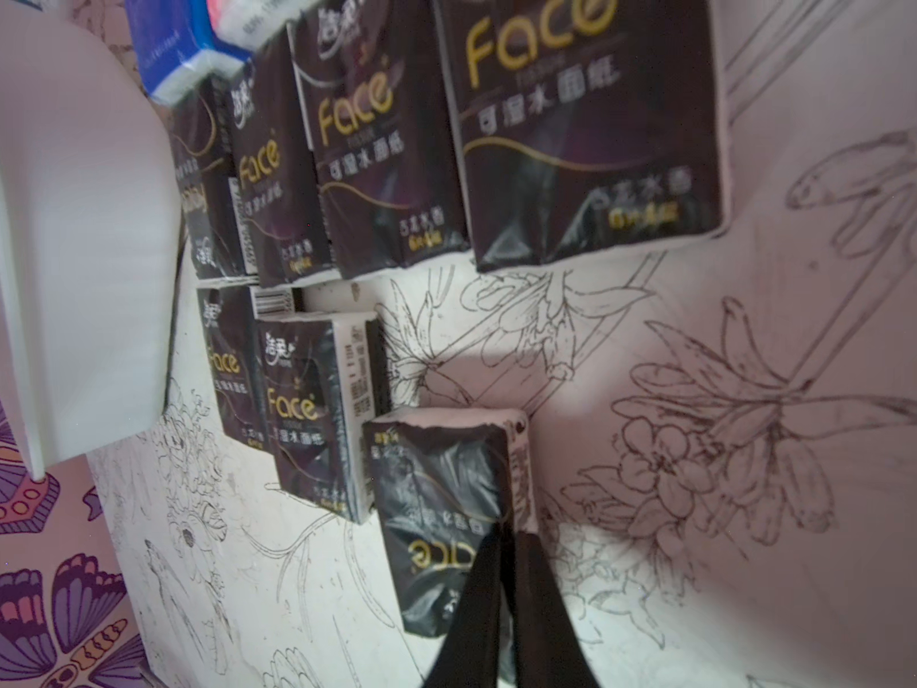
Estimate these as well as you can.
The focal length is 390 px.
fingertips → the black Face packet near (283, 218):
4.3 in
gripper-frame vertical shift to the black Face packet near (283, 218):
2.6 in up
